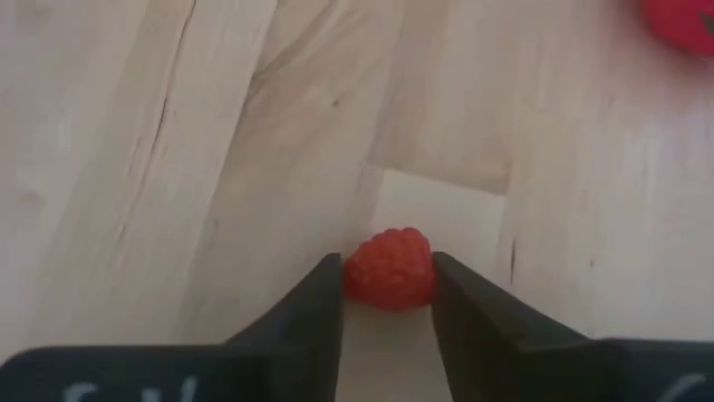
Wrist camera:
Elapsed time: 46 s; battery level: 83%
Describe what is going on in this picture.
A dark gripper reaches in from the bottom of the view, with a small, bumpy red object like a raspberry between its fingertips. Below is a pale wooden surface with visible grain and seams. Part of another pinkish-red object shows in the top right corner.
Tell me the distance between the camera and the red raspberry at <389, 259>. Answer in inches. Roughly is fine. Write numbers in words.
Four inches.
How far from the camera would you say pixel <480, 99> is? Answer in inches. Roughly is fine. Write numbers in words.
Five inches.
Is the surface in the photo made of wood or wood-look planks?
Yes, it looks like wood.
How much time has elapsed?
The elapsed time is 46 s.
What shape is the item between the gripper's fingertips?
It is roughly rounded, with a bumpy surface.
